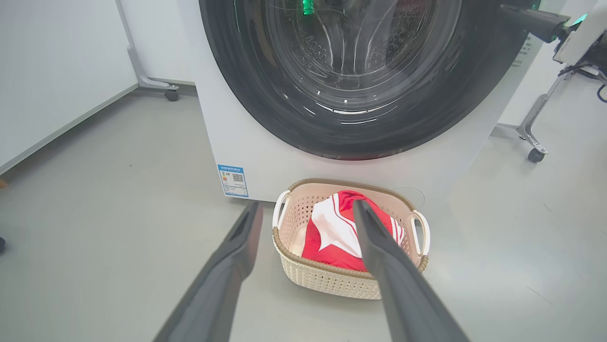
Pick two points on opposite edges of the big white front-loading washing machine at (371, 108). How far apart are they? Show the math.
Actual size ≈ 58.0 cm
Edge pixels: (201, 108), (503, 108)
Size in pixels = 503 − 201 = 302 px
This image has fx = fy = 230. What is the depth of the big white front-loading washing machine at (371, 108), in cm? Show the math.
Depth = focal length × actual size / size in pixels = 230 × 58.0 / 302 = 44.2 cm
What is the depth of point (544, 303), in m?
0.558
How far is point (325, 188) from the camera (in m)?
0.512
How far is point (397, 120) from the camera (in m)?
0.410
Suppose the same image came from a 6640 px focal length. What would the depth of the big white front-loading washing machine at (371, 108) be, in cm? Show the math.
Depth = focal length × actual size / size in pixels = 6640 × 58.0 / 302 = 1275.2 cm
